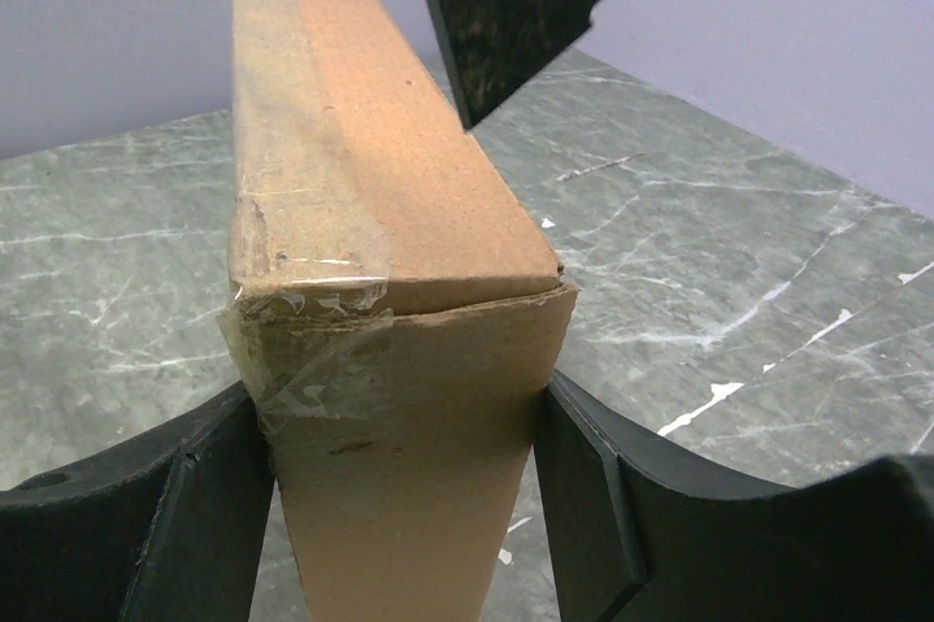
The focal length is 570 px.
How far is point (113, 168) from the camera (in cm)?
48.9
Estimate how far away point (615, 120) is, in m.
0.560
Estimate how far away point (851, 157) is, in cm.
48.1
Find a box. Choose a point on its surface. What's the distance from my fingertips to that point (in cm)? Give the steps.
Where the fingertips would meet: pixel (413, 380), depth ≈ 14.9 cm
Box: pixel (395, 318), depth ≈ 9.8 cm
Ahead = object depth - fingertip depth = 9.8 - 14.9 = -5.1 cm
Right of the fingertips ≈ -0.1 cm
Down from the fingertips ≈ -1.7 cm
Total distance = √(ahead² + right² + down²) = √((-5.1)² + (-0.1)² + (-1.7)²) = 5.4 cm
